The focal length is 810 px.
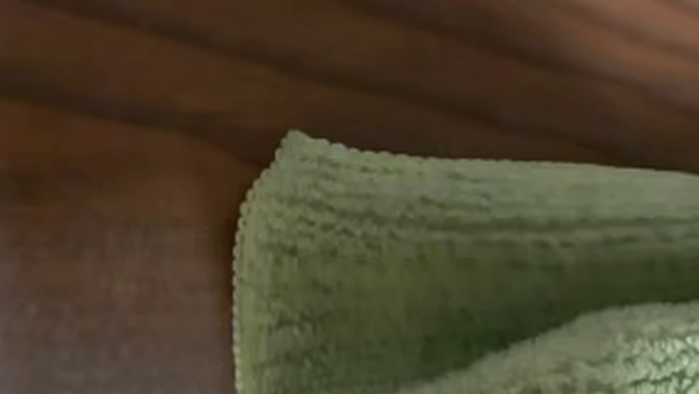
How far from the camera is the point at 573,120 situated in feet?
0.571

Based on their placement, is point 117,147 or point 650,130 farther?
point 650,130

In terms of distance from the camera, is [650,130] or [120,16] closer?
[120,16]

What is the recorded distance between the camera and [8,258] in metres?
0.140

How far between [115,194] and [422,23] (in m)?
0.065

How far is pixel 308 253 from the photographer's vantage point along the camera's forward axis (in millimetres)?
149

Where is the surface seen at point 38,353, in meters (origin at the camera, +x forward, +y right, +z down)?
(0.142, -0.050, 0.026)

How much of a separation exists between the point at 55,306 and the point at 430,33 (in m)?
0.084

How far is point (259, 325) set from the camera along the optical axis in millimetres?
146

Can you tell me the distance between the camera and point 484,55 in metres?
0.166

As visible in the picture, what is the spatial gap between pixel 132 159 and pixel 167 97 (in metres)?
0.012

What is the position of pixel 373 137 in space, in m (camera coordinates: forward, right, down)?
(0.159, 0.005, -0.011)

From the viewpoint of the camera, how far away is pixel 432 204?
0.154m

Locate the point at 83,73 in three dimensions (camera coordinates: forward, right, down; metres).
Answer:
(0.142, -0.042, -0.020)

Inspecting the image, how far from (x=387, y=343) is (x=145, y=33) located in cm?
6.8

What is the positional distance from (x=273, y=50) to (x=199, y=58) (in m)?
0.013

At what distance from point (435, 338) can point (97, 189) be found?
0.064 meters

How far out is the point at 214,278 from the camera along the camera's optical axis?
151 mm

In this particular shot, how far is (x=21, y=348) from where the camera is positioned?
141mm

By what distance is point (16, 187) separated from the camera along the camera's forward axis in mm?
140

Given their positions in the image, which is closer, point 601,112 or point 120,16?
point 120,16
